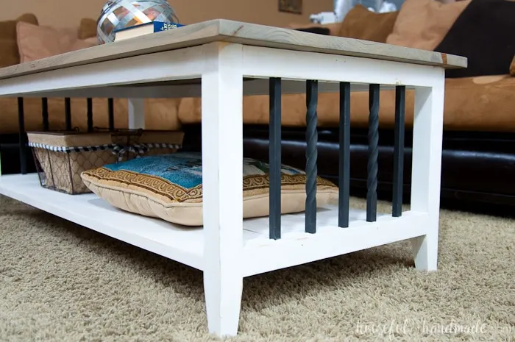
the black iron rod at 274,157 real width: 0.02 m
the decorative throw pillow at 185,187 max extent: 0.48 m
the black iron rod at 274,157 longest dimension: 0.26 m
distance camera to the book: 1.50 m
